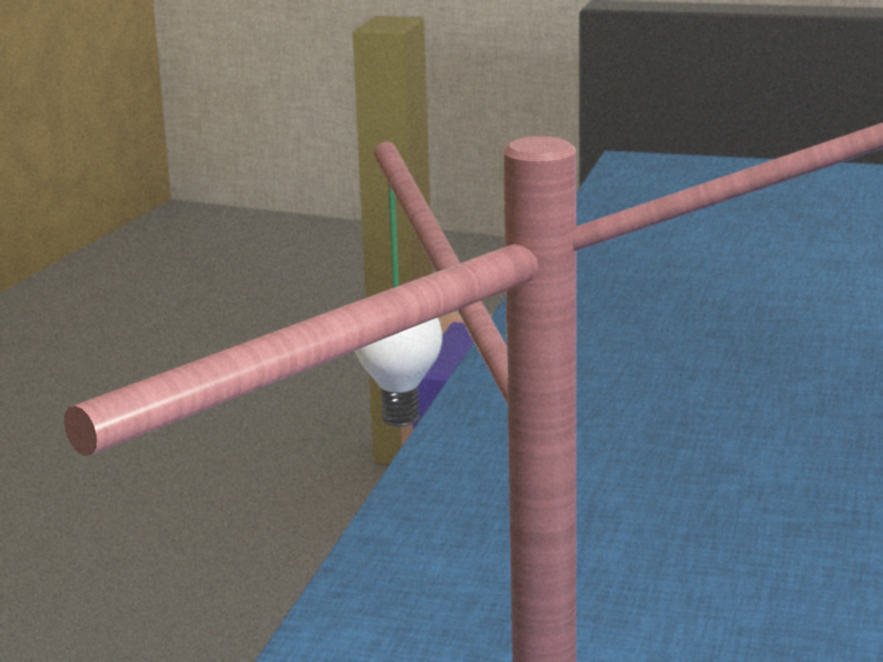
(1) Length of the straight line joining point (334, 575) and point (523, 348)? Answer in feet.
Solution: 1.7
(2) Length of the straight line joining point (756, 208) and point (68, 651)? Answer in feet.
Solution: 4.1
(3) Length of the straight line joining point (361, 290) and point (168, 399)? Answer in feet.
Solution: 10.7
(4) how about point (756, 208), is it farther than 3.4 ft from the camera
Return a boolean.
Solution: True
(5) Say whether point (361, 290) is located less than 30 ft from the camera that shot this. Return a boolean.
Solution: True
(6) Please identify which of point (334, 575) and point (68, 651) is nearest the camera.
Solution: point (334, 575)
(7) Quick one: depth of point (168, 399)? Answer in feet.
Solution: 1.5
